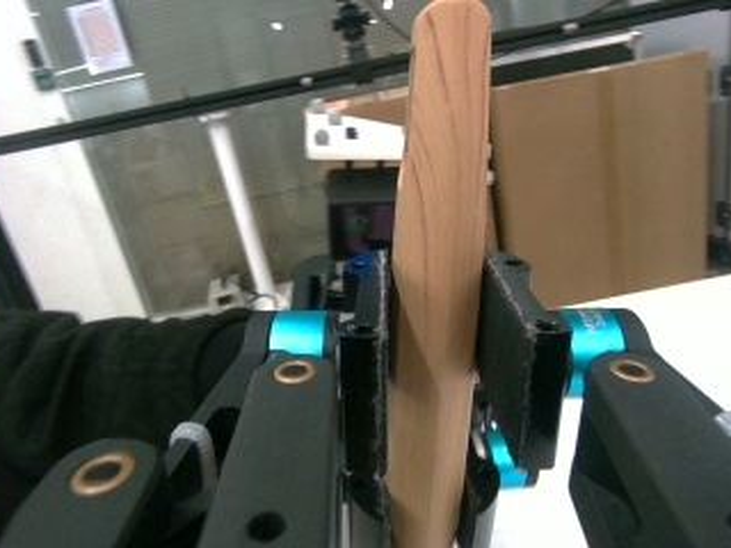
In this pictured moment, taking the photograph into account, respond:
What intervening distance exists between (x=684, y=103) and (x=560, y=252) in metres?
0.669

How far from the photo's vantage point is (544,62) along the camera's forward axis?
74.89 inches

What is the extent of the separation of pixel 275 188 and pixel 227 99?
1.583 meters

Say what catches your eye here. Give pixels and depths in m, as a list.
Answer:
- handle [439,263]: 0.088 m

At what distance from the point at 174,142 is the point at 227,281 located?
75.3 centimetres

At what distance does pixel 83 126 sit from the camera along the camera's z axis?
43.90 inches

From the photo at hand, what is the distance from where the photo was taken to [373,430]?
7.7 cm

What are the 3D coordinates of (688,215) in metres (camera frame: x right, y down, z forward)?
(1.223, -0.221, 1.826)

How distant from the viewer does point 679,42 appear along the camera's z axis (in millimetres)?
1919

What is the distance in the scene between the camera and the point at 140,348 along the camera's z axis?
13.99 inches

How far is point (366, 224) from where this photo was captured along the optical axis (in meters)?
0.191

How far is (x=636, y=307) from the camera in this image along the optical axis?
562mm

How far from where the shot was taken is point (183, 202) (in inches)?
103.39

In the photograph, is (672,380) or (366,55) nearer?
(672,380)

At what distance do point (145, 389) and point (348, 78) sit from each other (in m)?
0.914

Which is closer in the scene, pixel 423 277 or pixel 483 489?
pixel 423 277

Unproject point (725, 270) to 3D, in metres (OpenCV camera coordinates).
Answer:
(1.426, -0.014, 1.906)

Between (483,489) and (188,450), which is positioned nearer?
(188,450)
